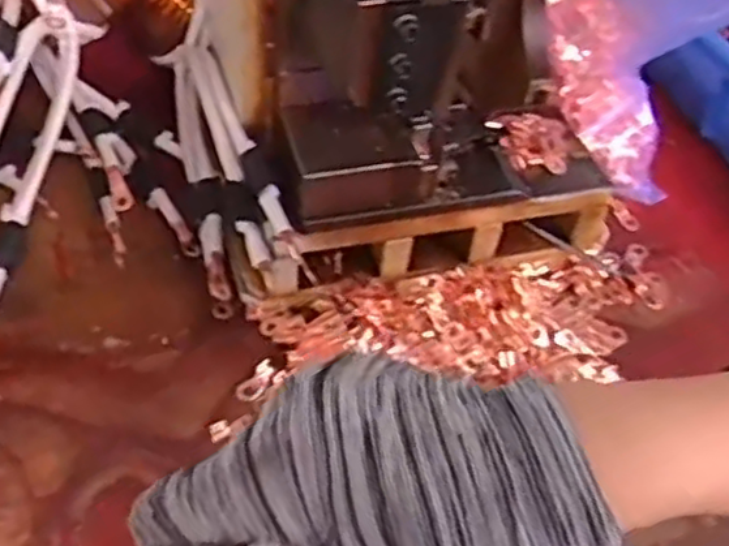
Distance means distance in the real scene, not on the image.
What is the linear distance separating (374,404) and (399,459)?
0.019 meters

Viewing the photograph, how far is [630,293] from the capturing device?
1.764 feet

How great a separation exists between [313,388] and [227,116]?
31.7 centimetres

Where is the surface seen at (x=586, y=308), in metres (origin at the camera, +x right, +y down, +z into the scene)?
(0.130, 0.020, 0.528)

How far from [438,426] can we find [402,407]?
0.011 meters

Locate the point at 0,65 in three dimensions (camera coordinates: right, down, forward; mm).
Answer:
(-204, -116, 456)

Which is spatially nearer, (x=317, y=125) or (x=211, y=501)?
(x=211, y=501)

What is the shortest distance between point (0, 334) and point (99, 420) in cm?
8.3

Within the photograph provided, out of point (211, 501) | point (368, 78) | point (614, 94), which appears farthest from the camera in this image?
point (614, 94)

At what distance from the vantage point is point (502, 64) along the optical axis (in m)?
0.583

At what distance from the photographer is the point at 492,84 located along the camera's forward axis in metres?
0.611

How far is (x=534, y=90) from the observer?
0.560 m

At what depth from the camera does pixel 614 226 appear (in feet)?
1.903

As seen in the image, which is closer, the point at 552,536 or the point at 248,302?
the point at 552,536

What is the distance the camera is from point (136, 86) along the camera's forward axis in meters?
0.606

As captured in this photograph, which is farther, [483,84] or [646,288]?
[483,84]

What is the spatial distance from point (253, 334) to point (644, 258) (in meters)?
0.251

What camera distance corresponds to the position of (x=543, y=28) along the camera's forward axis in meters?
0.553

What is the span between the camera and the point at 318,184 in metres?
0.457

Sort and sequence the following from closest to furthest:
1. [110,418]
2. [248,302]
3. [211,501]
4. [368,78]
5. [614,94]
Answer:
1. [211,501]
2. [368,78]
3. [110,418]
4. [248,302]
5. [614,94]

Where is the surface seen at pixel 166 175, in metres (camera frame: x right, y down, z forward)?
(-0.135, -0.066, 0.565)

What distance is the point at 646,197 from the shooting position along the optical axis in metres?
0.606

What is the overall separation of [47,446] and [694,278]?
39.6 centimetres
